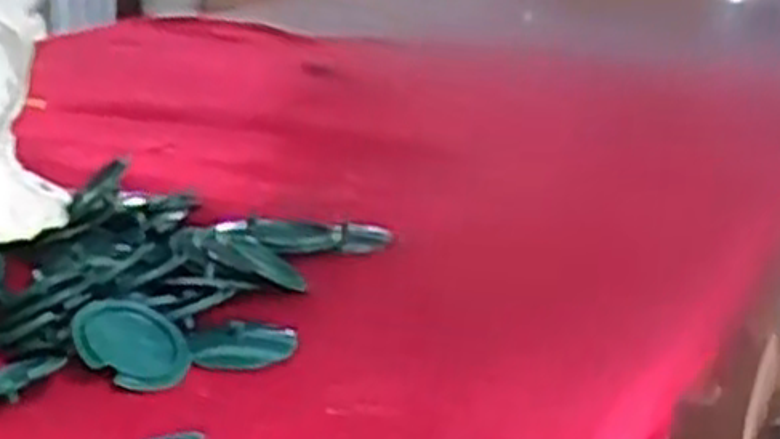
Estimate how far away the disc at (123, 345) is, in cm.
72.9
